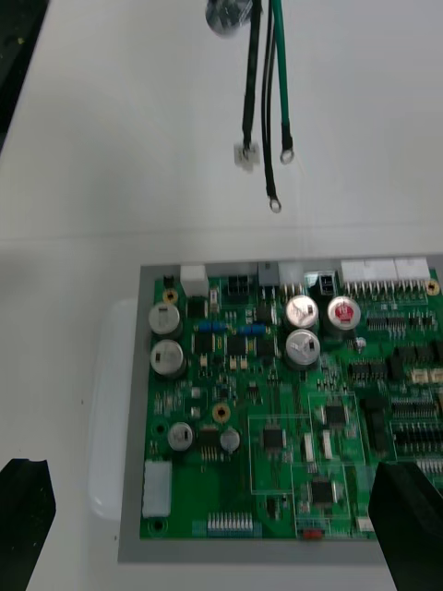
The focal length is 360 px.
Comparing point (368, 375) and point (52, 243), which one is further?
point (52, 243)

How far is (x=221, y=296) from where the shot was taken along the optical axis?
0.218 meters

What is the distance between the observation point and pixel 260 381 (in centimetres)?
19.9

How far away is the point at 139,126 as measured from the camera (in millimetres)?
490

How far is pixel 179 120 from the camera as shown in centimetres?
49.0

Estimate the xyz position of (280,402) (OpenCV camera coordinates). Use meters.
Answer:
(0.034, 0.057, 0.194)

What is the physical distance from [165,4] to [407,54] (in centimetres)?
40.2

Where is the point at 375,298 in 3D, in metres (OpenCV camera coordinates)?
(0.093, 0.001, 0.211)

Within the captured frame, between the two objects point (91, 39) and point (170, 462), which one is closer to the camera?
point (170, 462)

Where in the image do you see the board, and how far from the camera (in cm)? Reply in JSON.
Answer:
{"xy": [278, 406], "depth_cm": 19.3}

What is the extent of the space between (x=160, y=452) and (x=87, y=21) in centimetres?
71.3

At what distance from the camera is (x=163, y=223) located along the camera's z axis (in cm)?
41.8

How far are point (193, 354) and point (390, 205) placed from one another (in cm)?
32.0

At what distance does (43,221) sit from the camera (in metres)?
0.434

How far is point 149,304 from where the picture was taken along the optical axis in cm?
21.7

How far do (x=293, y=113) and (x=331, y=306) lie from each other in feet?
1.249

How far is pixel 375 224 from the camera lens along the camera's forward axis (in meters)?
0.397
